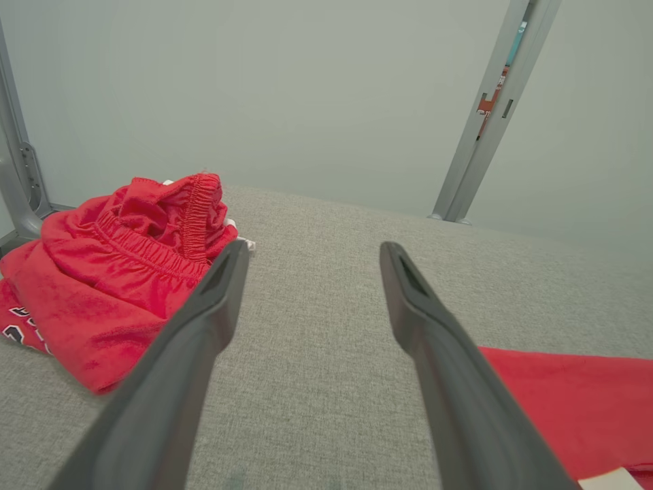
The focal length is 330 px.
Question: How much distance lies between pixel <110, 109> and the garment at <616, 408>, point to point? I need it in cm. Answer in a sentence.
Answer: distance from pixel <110, 109> to the garment at <616, 408> is roughly 89.2 centimeters

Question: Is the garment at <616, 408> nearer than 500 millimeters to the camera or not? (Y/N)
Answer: Y.

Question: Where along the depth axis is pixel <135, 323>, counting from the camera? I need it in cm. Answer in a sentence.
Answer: Pixel <135, 323> appears at a camera distance of 17.7 centimeters.

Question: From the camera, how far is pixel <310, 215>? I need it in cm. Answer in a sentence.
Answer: Relative to the camera, pixel <310, 215> sits at a depth of 39.2 centimeters.

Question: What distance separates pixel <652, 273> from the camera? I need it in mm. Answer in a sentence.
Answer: Seen from the camera, pixel <652, 273> lies at a depth of 427 millimeters.

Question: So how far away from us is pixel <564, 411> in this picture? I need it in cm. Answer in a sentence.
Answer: Seen from the camera, pixel <564, 411> lies at a depth of 22.1 centimeters.

